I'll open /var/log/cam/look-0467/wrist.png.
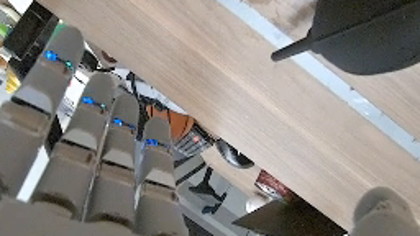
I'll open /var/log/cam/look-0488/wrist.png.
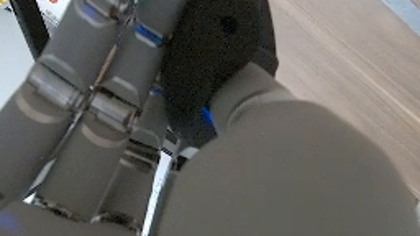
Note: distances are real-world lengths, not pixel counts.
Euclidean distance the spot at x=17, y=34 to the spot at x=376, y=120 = 206.4 cm.
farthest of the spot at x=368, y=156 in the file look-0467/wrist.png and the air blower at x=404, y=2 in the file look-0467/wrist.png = The spot at x=368, y=156 in the file look-0467/wrist.png.
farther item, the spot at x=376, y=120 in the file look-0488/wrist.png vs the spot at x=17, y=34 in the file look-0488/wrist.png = The spot at x=17, y=34 in the file look-0488/wrist.png.
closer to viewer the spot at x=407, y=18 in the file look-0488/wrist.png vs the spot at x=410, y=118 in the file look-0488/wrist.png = The spot at x=407, y=18 in the file look-0488/wrist.png.
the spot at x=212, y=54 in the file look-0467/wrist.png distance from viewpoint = 35.0 cm.
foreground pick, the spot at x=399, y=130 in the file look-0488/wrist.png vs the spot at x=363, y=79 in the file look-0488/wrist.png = The spot at x=363, y=79 in the file look-0488/wrist.png.
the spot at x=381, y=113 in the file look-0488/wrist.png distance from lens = 44.4 cm.
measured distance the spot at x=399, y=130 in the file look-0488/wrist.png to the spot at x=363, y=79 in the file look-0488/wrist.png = 10.4 cm.
